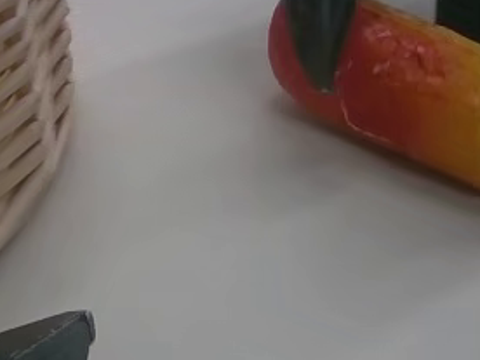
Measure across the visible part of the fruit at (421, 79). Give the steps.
Actual size: about 4.4 cm
Opposite edges: (391, 149), (444, 28)
Size in the image = sqrt((444 - 391)^2 + (149 - 28)^2) = 132 px
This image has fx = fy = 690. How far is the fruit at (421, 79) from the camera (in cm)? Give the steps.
Depth = focal length * actual size / size in the image = 690 * 4.4 / 132 = 23.0 cm
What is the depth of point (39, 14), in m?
0.194
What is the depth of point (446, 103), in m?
0.227
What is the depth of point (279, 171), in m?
0.249
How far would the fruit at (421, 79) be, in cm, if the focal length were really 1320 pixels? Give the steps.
Depth = focal length * actual size / size in the image = 1320 * 4.4 / 132 = 44.0 cm
